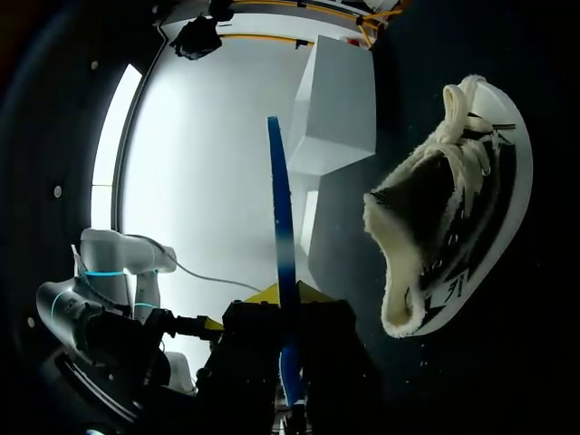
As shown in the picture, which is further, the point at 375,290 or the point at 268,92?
the point at 268,92

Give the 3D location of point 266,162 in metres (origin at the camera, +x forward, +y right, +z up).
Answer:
(1.559, -0.205, 0.442)

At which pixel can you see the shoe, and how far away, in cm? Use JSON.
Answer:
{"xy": [453, 208], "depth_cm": 7.9}

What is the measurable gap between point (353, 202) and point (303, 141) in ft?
0.572

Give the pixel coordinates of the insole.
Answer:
[279, 208]

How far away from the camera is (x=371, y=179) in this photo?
0.341 metres

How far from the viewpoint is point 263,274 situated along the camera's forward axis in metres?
1.679

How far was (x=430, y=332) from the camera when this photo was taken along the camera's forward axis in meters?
0.138

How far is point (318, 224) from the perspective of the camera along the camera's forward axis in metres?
0.671

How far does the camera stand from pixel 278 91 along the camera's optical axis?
1469mm

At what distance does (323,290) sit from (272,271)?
1231 millimetres

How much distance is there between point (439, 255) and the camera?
0.277 feet

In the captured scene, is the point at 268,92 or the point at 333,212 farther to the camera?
the point at 268,92

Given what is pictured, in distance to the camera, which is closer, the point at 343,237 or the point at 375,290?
the point at 375,290

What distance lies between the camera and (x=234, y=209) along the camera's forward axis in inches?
62.11

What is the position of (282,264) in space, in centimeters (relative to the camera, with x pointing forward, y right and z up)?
(8.9, -0.4, -2.3)

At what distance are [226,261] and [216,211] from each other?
454 millimetres

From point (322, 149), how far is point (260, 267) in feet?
4.822

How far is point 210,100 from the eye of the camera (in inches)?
55.48
